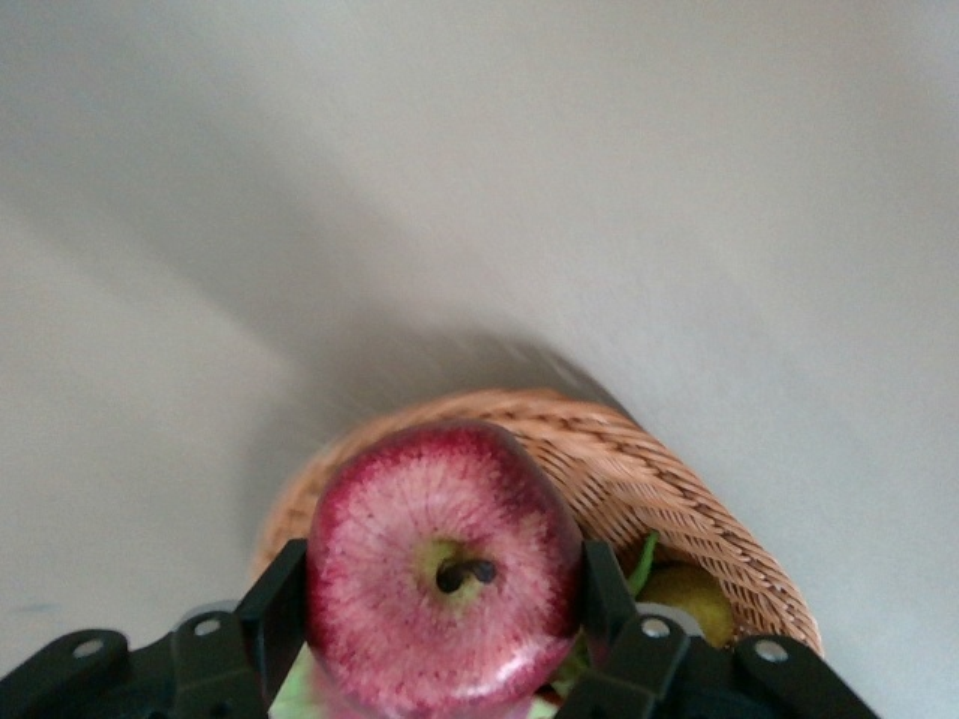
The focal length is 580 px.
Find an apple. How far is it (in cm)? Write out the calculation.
Location: (444, 542)
Endpoints: (307, 567), (580, 572)
Apparent size = sqrt((580 - 307)**2 + (572 - 567)**2) = 273 px
True size ~ 6.1 cm
Distance = focal length * true size / apparent size = 580 * 6.1 / 273 = 13.0 cm
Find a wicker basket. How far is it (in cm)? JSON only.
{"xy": [624, 486], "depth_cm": 32.3}
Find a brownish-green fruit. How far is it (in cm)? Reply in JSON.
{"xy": [687, 587], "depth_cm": 32.9}
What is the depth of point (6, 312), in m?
0.291
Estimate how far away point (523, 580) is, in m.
0.126
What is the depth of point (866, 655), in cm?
40.8
